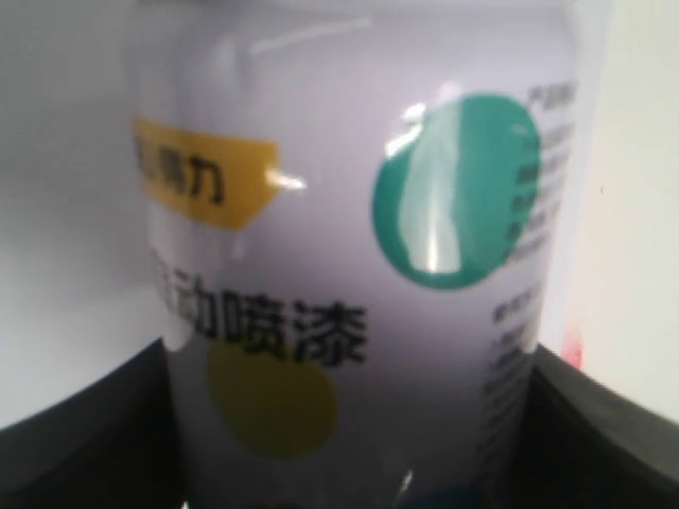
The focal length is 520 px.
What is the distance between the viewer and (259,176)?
0.06 m

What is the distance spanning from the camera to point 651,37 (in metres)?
0.19

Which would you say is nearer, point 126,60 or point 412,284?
point 412,284

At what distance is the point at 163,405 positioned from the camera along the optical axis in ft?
0.29

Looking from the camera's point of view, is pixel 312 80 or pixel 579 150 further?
pixel 579 150

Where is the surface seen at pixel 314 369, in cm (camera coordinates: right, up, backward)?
(-0.3, -1.8, -6.9)

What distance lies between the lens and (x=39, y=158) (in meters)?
0.14

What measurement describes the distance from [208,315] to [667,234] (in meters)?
0.21

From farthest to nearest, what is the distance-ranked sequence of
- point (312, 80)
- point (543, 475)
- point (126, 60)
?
point (126, 60) > point (543, 475) > point (312, 80)

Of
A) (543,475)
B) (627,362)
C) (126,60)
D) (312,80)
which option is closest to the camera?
(312,80)

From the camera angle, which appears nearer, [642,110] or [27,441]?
[27,441]

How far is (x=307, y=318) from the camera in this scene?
0.07 metres

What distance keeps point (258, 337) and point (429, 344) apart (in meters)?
0.02

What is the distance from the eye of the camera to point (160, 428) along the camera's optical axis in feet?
0.29

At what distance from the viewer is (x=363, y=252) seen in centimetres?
6.4

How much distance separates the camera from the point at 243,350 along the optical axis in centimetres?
7.0

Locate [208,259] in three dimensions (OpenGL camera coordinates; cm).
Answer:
(-1.7, -0.3, -6.8)

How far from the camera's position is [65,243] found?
0.488 ft

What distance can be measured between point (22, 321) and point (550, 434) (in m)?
0.14

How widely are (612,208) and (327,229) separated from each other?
0.18 metres

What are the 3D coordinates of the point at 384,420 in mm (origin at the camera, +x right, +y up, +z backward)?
(6, -26, -73)

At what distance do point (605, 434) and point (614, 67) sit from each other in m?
0.16

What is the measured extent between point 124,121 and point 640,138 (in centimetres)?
18.3
